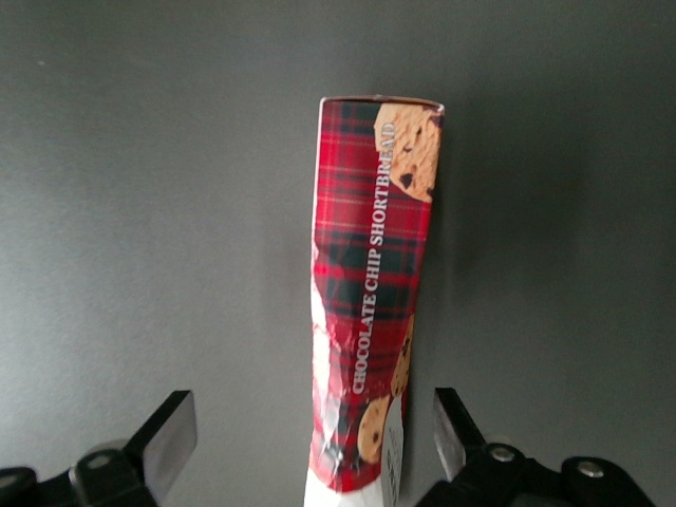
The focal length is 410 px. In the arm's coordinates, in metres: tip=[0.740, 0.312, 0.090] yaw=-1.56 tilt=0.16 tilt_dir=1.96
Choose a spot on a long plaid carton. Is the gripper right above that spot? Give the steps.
Long plaid carton: pixel (375, 286)
Spot straight below the gripper: (315, 378)
Gap right in the image ~ 0.025 m
Gap up in the image ~ 0.042 m
Image right, in the arm's axes = (cos(yaw), sin(yaw)) = (cos(-1.56), sin(-1.56)) = (0.011, -1.000)
Image up, in the arm's axes = (-sin(yaw), cos(yaw)) = (1.000, 0.011)
Move = gap right * image right + gap up * image up = 0.025 * (0.011, -1.000) + 0.042 * (1.000, 0.011) = (0.042, -0.025) m
Goal = tip + move = (0.740, 0.312) + (0.042, -0.025) = (0.782, 0.287) m
Distance to move = sqrt(0.042**2 + (-0.025)**2) = 0.049 m
Lined up (within 0.02 m)? 0.049 >= 0.02, so no
